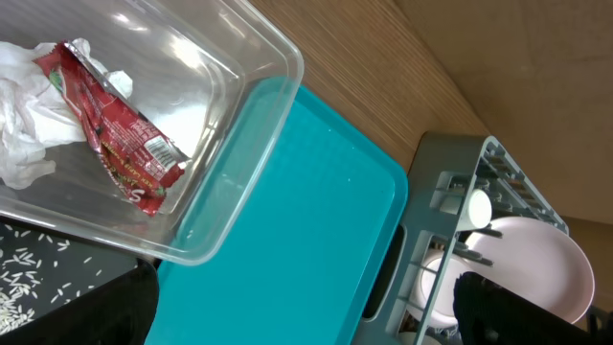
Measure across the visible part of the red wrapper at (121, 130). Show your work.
Actual size: about 13.0 cm
Opposite edges: (66, 47), (165, 196)
Size in pixels = sqrt((165 - 66)^2 + (196 - 47)^2) = 179 px
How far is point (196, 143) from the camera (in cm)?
30.9
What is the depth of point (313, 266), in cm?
41.5
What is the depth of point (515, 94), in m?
0.524
